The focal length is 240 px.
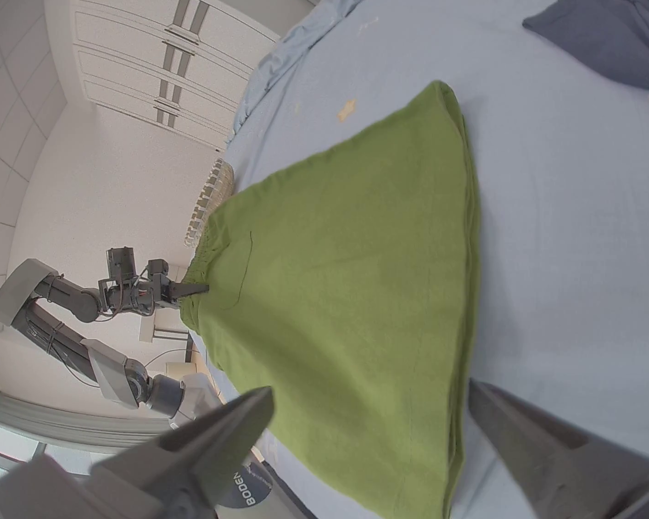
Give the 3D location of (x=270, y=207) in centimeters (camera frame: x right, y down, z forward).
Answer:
(-7.3, -6.8, 31.5)

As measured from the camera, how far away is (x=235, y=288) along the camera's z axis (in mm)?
346

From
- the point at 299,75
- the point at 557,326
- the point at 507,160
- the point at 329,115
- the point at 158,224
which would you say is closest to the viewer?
the point at 557,326

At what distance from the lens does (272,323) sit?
23.4 centimetres

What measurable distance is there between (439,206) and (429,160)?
0.036 metres

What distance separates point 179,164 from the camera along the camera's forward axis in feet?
7.912

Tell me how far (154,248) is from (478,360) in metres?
3.963

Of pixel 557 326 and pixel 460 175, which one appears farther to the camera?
pixel 460 175

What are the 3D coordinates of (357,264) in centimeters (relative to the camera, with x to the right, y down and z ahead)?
(2.2, 0.3, 16.3)

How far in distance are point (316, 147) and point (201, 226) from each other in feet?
1.305

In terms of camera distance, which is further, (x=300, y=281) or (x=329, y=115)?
(x=329, y=115)

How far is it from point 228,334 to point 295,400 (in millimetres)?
130

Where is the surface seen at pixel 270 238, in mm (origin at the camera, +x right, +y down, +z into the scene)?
(-67, -26, 292)

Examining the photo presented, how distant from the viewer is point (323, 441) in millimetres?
131

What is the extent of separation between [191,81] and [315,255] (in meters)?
2.015

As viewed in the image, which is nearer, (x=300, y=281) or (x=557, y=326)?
(x=557, y=326)

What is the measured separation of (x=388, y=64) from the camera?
0.227 m

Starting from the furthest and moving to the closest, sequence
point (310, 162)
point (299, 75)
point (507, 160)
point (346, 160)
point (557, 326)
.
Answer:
point (299, 75)
point (310, 162)
point (346, 160)
point (507, 160)
point (557, 326)

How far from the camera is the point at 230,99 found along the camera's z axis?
62.62 inches

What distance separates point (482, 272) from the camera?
0.105 meters

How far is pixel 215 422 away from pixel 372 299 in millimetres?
106

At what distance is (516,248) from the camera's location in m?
0.093

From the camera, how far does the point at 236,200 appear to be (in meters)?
0.390
